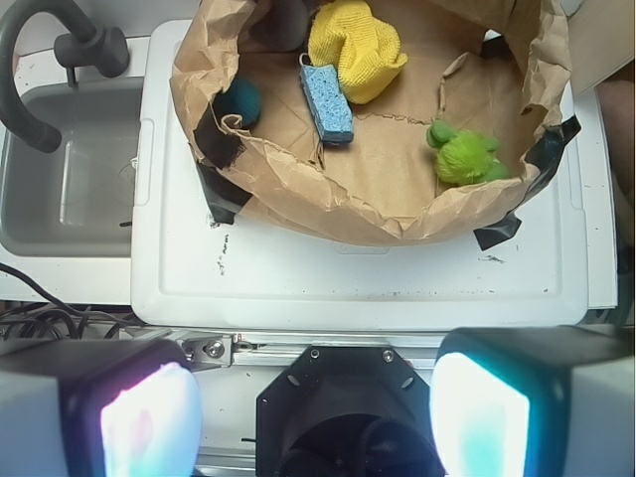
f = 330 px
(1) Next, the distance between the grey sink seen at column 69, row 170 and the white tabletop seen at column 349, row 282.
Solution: 13.8in
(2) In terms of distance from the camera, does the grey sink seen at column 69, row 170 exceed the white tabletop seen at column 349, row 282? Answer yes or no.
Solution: yes
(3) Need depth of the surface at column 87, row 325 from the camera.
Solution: 12.3in
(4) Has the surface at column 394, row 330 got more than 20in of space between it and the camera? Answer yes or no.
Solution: no
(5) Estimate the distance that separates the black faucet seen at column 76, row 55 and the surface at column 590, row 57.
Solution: 19.1in
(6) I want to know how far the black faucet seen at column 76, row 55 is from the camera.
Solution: 11.6in
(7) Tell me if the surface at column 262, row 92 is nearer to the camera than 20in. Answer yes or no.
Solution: yes
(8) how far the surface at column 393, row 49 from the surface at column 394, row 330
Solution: 9.3in
